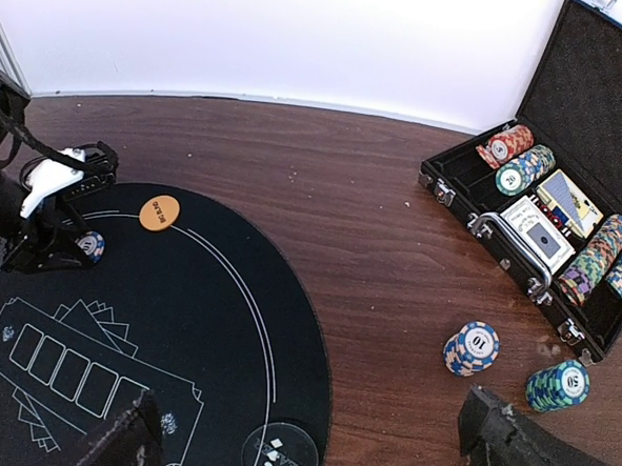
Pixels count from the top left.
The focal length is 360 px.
(1) I want the one farther from the camera, the spot at (390, 129) or the spot at (549, 437).
A. the spot at (390, 129)
B. the spot at (549, 437)
Solution: A
(2) Depth estimate for the spot at (445, 412), please.
A. 265 mm
B. 123 mm
Solution: A
(3) i need the depth for the spot at (465, 360)
A. 554 mm
B. 130 mm
C. 268 mm
D. 63 mm
Solution: C
